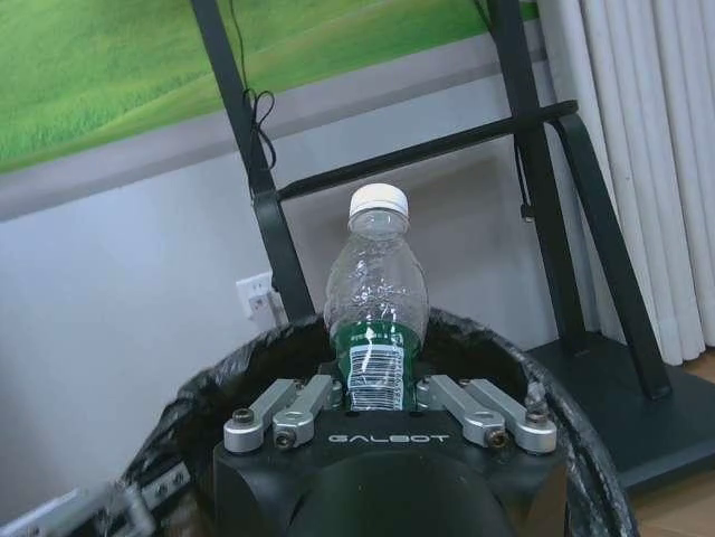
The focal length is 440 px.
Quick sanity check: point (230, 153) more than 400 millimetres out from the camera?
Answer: yes
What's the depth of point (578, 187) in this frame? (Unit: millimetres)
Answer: The depth is 717 millimetres.
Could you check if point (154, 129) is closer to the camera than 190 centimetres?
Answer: yes
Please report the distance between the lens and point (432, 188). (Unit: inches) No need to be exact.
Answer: It's about 37 inches away.
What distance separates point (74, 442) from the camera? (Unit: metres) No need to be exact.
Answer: 0.95 metres or so.
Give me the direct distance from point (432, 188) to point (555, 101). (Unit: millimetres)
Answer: Close to 313 millimetres.
